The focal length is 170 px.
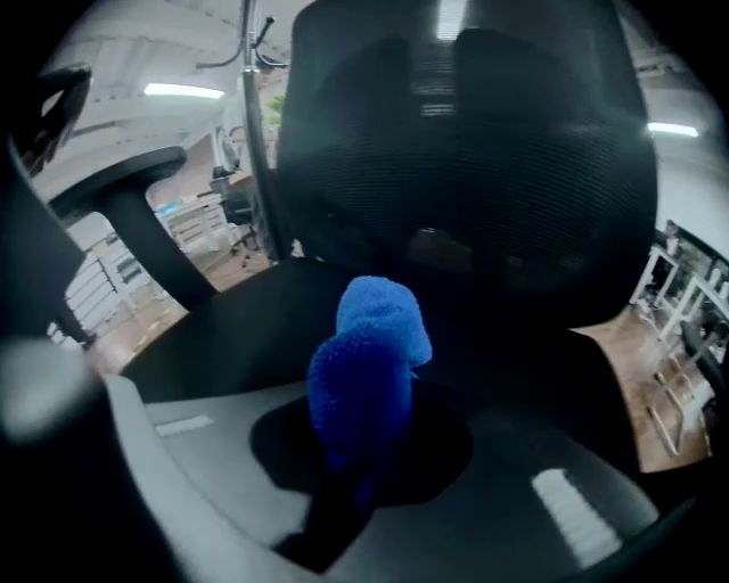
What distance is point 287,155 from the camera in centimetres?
17.5

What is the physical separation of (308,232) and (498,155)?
0.248 metres

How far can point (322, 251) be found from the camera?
259 millimetres

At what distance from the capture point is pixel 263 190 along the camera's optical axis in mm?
349

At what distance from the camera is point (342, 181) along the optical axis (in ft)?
0.550

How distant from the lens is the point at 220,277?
1345mm

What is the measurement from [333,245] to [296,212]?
0.076m

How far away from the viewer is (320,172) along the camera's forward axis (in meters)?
0.171

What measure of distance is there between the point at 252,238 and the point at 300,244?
2310mm

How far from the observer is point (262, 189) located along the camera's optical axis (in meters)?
0.346

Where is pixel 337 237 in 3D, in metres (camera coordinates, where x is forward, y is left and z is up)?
(0.227, 0.039, 0.071)

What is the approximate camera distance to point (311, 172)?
0.177m

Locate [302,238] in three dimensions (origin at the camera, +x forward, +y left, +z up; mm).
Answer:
(265, 105, 83)

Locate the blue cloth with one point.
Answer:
[370,353]
